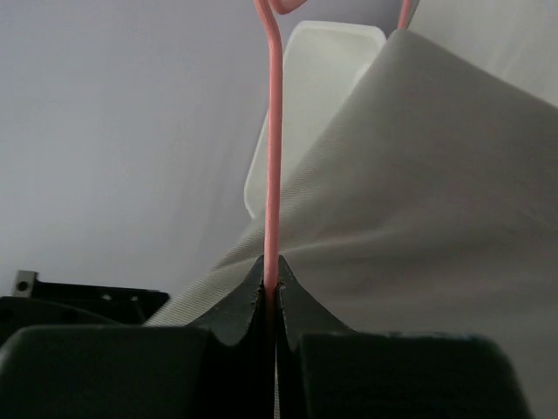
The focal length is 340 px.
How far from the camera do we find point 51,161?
1.838 ft

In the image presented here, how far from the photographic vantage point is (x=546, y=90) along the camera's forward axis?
37.7 cm

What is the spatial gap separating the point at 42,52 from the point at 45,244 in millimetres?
336

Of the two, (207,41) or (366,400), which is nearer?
(366,400)

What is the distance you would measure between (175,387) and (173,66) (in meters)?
0.602

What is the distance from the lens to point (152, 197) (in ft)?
2.144

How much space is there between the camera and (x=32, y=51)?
1.573ft

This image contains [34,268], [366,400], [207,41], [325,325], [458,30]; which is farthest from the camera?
[34,268]

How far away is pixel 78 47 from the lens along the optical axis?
0.495 m

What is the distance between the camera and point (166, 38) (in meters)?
0.528

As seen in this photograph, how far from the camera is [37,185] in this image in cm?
57.1

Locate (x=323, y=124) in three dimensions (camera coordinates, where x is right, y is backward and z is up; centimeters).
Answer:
(8.9, -67.8, 17.5)

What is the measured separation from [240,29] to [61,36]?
0.864 ft

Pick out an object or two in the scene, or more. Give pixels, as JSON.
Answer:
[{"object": "pink wire hanger", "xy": [272, 131]}]

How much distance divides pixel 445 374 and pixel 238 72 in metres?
0.625

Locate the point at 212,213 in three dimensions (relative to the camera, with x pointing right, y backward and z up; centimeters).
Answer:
(-14.0, -71.7, -0.2)

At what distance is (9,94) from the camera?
0.495 meters

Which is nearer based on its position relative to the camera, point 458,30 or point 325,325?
point 325,325
